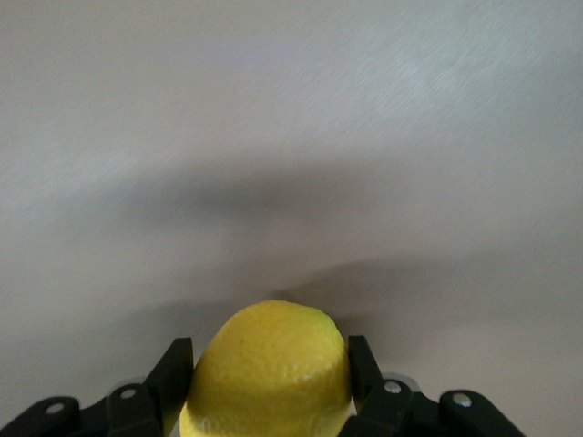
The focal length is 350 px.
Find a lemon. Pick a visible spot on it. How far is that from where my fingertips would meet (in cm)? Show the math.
Where the fingertips would meet: at (270, 348), depth ≈ 16.4 cm
Lemon: at (271, 375), depth ≈ 12.3 cm
Forward = object depth - fingertip depth = 12.3 - 16.4 = -4.1 cm
Right of the fingertips ≈ 0.3 cm
Down from the fingertips ≈ -0.5 cm
Distance = √(forward² + right² + down²) = √((-4.1)² + 0.3² + (-0.5)²) = 4.1 cm
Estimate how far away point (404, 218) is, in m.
0.164
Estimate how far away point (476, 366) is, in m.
0.175
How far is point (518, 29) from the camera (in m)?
0.143
